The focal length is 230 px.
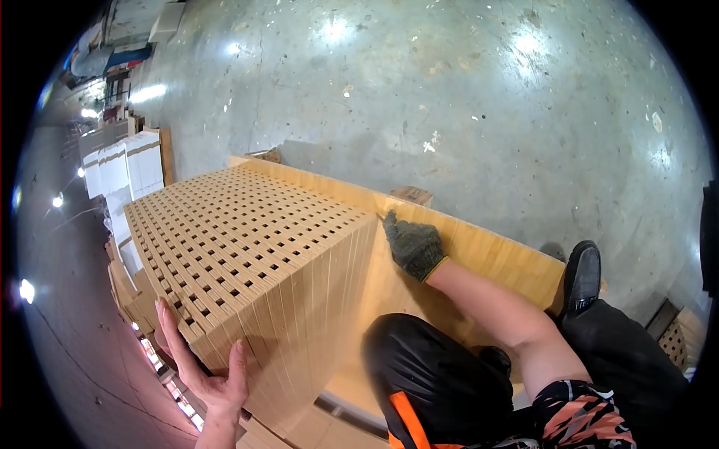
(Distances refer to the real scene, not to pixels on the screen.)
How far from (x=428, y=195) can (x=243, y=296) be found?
1.437ft

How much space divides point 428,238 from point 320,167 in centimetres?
43.4

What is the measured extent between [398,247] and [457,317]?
25.0 centimetres

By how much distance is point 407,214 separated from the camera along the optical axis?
0.445 meters

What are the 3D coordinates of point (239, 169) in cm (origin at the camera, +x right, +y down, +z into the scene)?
(-39.5, -21.2, 60.3)

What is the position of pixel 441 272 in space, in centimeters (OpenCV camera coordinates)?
(12.3, 5.7, 37.3)

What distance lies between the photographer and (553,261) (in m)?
0.342

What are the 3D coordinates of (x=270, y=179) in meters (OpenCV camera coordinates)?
(-0.260, -0.158, 0.561)

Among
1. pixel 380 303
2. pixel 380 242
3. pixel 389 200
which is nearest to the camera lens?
pixel 389 200

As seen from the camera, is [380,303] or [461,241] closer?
[461,241]

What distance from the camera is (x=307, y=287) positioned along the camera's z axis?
1.044 feet

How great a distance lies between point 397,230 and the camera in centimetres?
41.1

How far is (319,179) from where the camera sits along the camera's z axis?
512mm

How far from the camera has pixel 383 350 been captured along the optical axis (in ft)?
1.009

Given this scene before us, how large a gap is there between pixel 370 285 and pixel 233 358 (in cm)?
40.5

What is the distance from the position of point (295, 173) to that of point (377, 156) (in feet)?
0.702

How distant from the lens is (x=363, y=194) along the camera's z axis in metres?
0.485

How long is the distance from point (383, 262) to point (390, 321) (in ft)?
0.658

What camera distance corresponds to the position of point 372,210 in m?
0.486

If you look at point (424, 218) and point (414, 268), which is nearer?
point (414, 268)

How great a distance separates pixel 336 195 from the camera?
51.1 cm

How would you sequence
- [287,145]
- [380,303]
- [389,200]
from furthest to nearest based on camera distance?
[287,145]
[380,303]
[389,200]

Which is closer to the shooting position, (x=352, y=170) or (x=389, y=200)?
(x=389, y=200)
